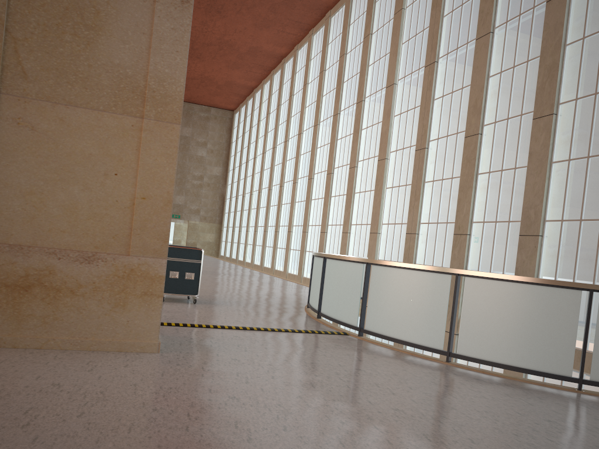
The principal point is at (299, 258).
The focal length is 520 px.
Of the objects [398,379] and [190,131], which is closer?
[398,379]

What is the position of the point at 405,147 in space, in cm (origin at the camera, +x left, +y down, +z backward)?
(-467, -488, -2277)

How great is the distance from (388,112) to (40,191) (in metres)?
19.6

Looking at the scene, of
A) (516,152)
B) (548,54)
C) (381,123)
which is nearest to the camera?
(548,54)

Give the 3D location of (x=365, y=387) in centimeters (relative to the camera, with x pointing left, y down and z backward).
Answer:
(-93, 181, -726)

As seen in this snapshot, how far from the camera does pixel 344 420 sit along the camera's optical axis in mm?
5710

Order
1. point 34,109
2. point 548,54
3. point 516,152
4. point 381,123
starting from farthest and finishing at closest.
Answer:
point 381,123
point 516,152
point 548,54
point 34,109

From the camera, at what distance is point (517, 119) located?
16370mm

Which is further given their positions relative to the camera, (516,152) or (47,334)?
(516,152)

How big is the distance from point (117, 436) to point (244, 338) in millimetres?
5420

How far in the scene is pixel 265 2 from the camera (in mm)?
33234

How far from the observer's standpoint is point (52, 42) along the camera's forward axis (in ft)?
24.0

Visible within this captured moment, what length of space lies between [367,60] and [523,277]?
21266mm

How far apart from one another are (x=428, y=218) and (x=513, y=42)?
22.5 ft

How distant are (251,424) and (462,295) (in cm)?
1414

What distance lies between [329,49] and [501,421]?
31025 mm

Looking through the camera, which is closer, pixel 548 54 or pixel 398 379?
pixel 398 379

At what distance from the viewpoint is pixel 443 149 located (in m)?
20.1

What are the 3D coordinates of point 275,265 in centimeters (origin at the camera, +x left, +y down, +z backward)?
(187, 52, -3986)

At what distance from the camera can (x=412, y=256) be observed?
21156 mm

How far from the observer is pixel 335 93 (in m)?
31.5

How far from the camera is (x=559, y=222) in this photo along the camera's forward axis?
14.4 metres

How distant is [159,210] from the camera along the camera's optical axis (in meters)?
7.88
